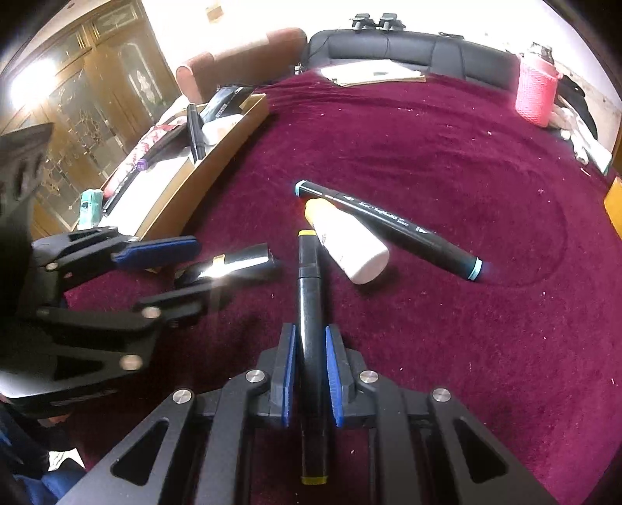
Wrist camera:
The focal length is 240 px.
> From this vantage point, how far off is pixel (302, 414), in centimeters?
about 9.5 centimeters
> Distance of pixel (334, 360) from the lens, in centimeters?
about 9.0 centimeters
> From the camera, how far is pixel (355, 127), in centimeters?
about 24.6 centimeters
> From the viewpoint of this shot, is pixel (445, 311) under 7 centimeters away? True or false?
false
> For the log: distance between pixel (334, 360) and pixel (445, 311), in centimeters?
about 7.6 centimeters
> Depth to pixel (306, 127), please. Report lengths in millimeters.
about 265 millimeters
